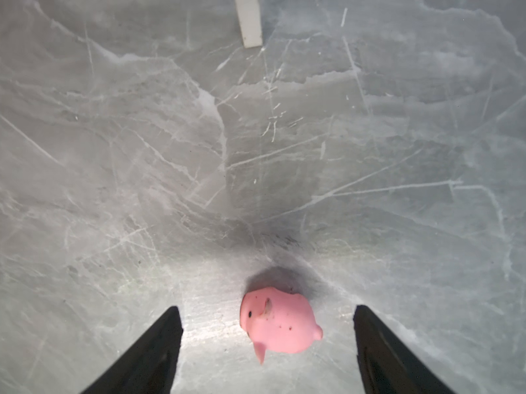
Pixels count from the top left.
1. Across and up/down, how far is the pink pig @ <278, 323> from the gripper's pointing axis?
Right by 0.5 centimeters / down by 3.0 centimeters.
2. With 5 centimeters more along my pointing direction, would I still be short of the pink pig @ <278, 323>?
No.
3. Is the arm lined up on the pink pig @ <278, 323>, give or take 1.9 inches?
Yes.
